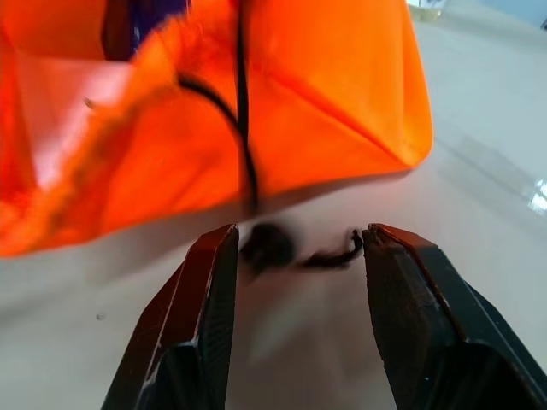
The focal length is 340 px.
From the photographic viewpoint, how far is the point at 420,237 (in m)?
0.086

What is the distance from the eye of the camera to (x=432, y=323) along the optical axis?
6.2 cm

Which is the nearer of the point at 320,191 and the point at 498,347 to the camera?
the point at 498,347

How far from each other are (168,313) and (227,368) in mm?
24

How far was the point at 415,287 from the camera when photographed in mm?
67

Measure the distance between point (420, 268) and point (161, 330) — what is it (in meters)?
0.053

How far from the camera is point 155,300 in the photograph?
0.069 meters

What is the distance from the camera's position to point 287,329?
0.323 feet

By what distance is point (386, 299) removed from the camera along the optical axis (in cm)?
7.8

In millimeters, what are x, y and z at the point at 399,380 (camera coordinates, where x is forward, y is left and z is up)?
(72, -28, -38)

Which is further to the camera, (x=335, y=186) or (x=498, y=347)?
(x=335, y=186)

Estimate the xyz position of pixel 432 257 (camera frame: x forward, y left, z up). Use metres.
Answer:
(0.072, -0.035, -0.011)

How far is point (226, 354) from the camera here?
0.076 meters

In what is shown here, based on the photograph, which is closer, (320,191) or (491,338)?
(491,338)

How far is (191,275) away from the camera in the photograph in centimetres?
7.2

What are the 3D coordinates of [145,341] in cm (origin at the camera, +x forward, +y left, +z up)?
(6.2, 2.3, -2.5)

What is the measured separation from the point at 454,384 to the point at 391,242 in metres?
0.032

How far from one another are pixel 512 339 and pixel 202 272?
2.37 inches

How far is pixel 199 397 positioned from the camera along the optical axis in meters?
0.065
